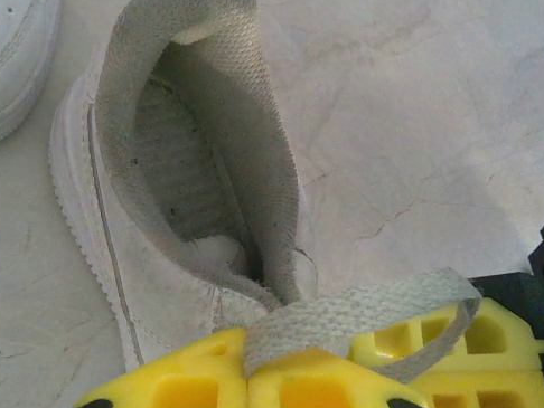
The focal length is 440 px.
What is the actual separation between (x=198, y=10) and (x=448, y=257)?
266mm

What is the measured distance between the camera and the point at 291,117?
274mm

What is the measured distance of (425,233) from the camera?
0.317 meters

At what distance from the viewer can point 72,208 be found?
18.7cm

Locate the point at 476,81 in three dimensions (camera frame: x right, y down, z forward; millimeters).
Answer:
(178, -107, 388)

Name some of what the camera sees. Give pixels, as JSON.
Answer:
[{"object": "flat white woven lace", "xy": [364, 309]}]

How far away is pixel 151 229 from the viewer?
127 mm

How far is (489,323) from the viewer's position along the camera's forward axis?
12.2 centimetres

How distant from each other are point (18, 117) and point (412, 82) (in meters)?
0.277

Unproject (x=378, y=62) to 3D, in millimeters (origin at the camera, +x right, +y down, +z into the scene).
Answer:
(79, -105, 326)

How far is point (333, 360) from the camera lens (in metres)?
0.077

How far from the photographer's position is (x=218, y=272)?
0.124 metres

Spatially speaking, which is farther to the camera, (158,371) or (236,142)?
(236,142)

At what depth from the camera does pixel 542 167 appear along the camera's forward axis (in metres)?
0.416

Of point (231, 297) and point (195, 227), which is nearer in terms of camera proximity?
point (231, 297)

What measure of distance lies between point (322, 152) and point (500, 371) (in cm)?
18.4

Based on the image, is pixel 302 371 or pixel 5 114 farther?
pixel 5 114

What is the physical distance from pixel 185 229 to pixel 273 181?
59mm
